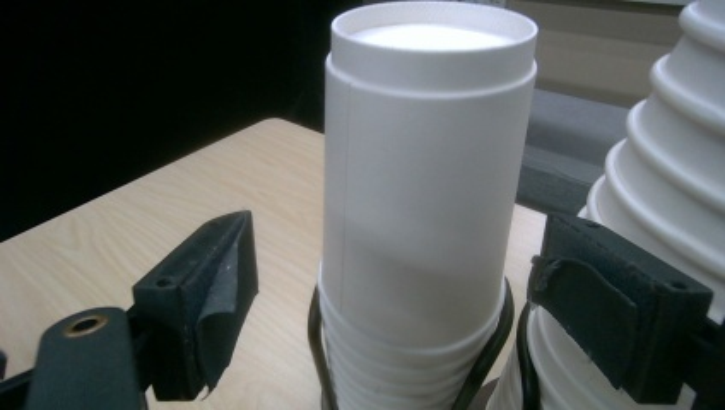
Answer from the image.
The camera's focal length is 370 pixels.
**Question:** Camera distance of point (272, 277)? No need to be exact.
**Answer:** It's about 15 in away.

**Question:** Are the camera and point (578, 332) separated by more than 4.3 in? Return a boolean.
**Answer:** False

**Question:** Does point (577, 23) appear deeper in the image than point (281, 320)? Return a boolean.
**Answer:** True

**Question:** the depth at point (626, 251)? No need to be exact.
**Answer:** That's 3 in.

